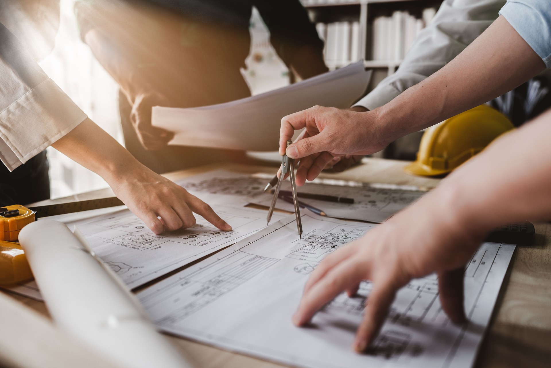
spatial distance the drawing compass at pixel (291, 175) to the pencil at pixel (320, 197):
165 mm.
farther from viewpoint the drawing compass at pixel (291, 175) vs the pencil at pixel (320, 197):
The pencil.
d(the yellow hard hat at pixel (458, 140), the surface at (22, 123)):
776 mm.
